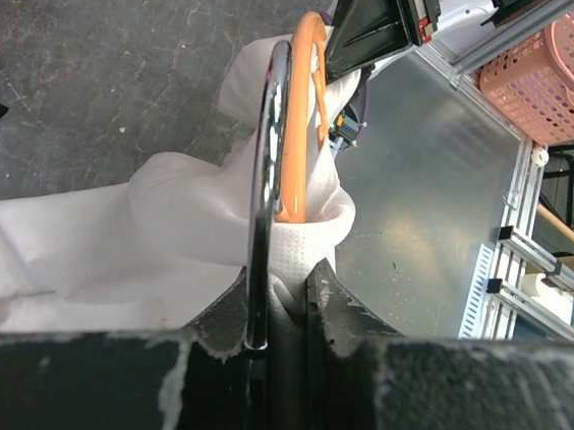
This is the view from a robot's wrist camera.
the point at 351,49 depth value ... 32.4 cm.
Euclidean distance the point at 348,186 to the point at 351,49 ... 33.1 cm.
farther from viewpoint the point at 23,195 vs the point at 159,31 ... The point at 159,31.
depth diff the point at 348,186 - the point at 225,427 ... 58.2 cm.
